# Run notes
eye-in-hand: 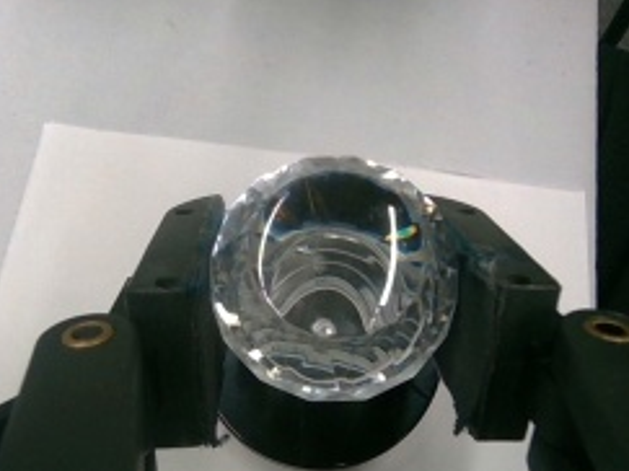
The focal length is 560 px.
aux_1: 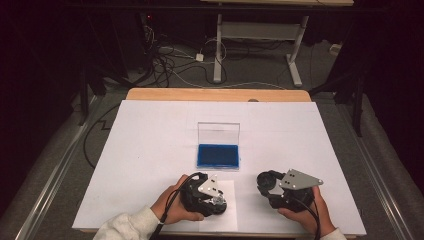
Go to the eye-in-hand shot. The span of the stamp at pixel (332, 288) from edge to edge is 3.6 cm.
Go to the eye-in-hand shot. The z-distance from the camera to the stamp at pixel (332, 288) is 9.4 cm.
